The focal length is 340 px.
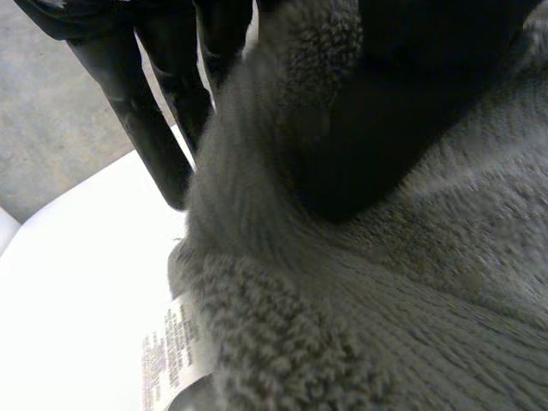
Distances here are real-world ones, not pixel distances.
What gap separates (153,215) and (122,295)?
0.099 metres

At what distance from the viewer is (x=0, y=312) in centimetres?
30.8

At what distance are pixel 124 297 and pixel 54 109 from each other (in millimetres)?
353

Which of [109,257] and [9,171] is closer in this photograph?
[109,257]

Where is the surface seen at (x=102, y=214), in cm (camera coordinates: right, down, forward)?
(-19.8, 1.1, 38.8)

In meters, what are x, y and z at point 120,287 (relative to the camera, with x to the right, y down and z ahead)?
(-0.124, 0.066, 0.270)

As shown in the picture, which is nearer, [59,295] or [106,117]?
[59,295]

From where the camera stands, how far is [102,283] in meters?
0.283

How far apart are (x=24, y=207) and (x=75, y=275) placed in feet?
0.925

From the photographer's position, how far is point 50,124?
0.478 meters

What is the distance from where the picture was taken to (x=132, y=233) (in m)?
0.326

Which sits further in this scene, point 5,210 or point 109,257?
point 5,210

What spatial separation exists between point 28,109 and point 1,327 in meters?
0.312

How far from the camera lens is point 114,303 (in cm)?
25.9

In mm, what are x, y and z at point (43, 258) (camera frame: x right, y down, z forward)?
(-247, 57, 360)

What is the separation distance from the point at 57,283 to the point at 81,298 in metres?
0.051

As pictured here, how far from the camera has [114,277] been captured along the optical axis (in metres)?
0.284

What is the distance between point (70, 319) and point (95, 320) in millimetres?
29

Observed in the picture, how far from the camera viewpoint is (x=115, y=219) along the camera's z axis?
14.37 inches

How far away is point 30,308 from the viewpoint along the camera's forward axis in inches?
11.57

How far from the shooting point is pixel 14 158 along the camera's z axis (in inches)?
18.81
